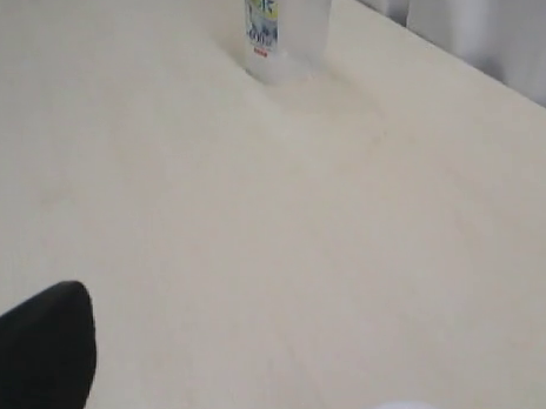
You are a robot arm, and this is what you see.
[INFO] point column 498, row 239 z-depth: 0.36m.
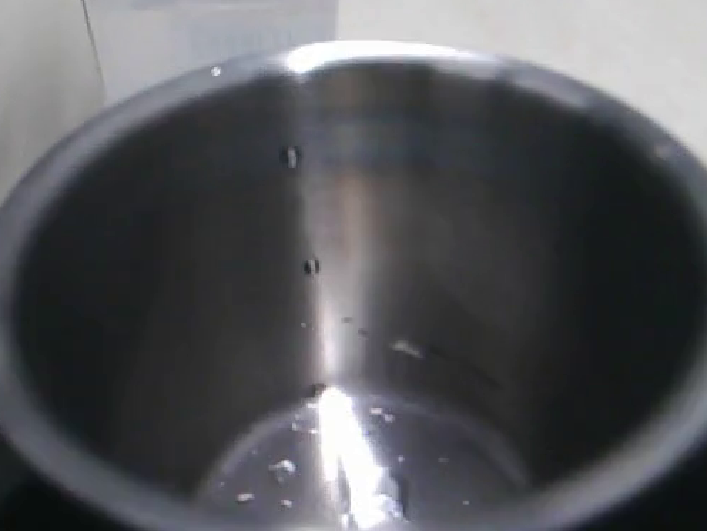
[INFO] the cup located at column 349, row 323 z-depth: 0.14m.
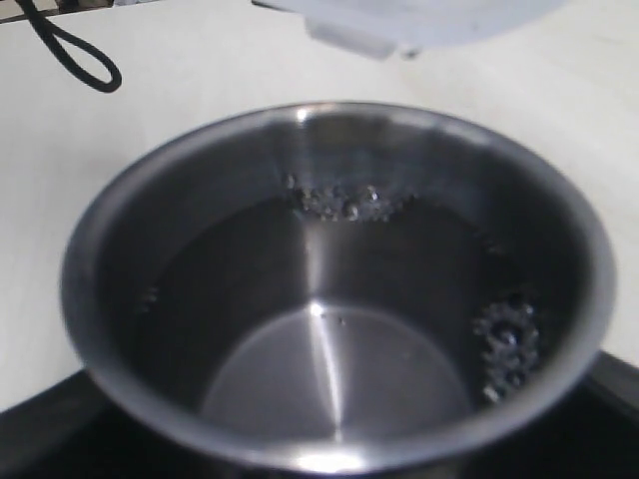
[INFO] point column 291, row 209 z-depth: 0.12m.
